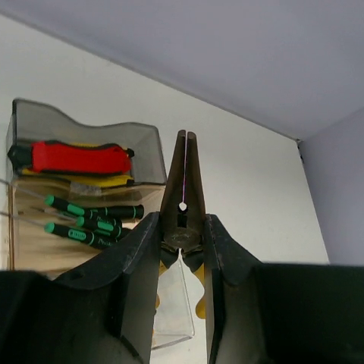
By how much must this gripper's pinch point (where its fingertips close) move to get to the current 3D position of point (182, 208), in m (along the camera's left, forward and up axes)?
(-0.001, -0.022, 0.008)

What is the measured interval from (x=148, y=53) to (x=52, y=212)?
325mm

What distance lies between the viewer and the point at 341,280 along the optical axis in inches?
1.27

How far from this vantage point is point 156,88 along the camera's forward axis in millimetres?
509

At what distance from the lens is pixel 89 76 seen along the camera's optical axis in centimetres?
43.2

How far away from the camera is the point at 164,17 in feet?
1.42

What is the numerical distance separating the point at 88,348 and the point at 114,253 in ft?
0.12

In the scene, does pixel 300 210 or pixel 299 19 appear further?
pixel 300 210

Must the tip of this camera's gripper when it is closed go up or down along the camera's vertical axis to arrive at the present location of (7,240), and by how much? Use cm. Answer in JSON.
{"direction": "down", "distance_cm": 3.6}

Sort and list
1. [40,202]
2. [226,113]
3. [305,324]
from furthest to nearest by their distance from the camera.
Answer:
[226,113]
[40,202]
[305,324]

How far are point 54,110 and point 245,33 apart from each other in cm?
32.7

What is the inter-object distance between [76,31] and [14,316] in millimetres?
491

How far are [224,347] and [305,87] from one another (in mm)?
631

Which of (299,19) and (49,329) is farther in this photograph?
(299,19)

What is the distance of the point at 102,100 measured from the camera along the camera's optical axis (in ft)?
1.41

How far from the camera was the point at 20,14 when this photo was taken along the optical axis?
1.348ft

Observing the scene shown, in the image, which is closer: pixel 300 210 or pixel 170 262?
pixel 170 262

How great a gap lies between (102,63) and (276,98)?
0.36 m

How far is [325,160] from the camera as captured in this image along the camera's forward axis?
28.95 inches

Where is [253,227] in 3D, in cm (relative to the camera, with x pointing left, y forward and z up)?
(-12.4, 51.2, -7.9)

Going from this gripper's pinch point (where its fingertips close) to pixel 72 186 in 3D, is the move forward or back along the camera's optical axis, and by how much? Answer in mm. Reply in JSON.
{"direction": "forward", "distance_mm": 145}

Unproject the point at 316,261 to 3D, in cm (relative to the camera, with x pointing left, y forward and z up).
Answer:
(-27.3, 58.9, -16.1)

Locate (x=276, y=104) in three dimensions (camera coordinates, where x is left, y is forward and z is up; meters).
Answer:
(-0.206, 0.641, 0.170)

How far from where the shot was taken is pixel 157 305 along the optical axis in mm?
350

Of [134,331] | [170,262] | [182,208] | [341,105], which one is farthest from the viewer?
[341,105]

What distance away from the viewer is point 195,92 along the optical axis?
1.897 ft

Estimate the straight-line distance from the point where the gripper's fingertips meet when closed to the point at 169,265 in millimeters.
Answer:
25
